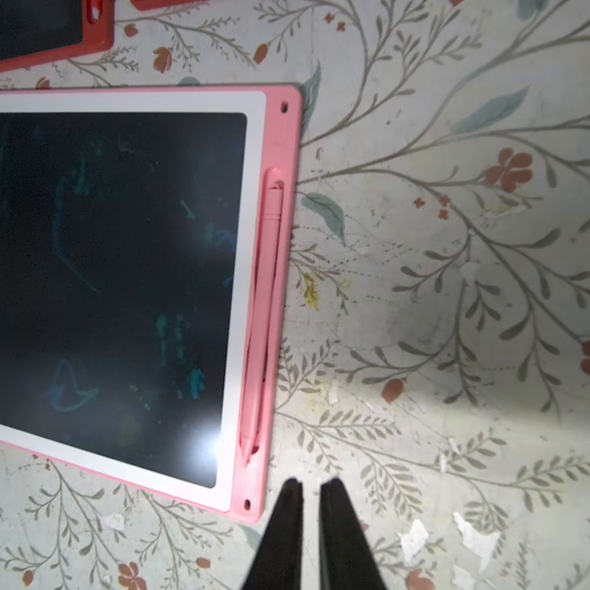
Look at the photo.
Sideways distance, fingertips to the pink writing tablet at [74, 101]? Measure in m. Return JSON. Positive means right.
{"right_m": -0.127}

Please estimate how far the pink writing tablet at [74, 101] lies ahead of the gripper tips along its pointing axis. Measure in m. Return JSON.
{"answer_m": 0.139}

